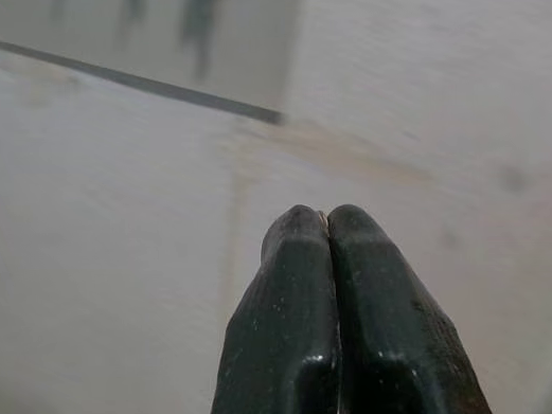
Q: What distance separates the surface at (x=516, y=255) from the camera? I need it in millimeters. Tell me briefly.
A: The distance between the lens and the surface at (x=516, y=255) is 322 millimeters.
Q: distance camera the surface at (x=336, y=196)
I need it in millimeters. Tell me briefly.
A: The range from the camera to the surface at (x=336, y=196) is 352 millimeters.
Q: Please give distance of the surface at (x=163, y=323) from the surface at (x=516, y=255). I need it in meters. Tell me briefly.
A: Taking depth into account, the surface at (x=163, y=323) and the surface at (x=516, y=255) are 0.358 meters apart.
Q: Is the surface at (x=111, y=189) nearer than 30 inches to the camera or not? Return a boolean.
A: True
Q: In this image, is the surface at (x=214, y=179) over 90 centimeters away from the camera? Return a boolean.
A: False
